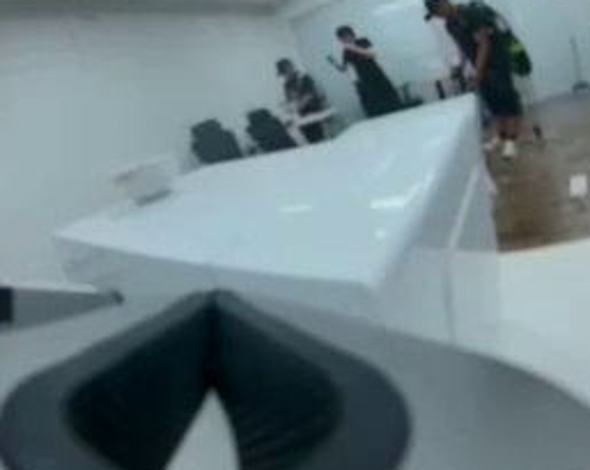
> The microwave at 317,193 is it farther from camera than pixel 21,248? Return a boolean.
False
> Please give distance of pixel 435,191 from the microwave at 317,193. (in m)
About 0.093m
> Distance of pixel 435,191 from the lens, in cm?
About 20.1cm
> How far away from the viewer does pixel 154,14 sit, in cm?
About 331.9cm
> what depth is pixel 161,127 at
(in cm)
About 347.6cm
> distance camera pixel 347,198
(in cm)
About 23.9cm
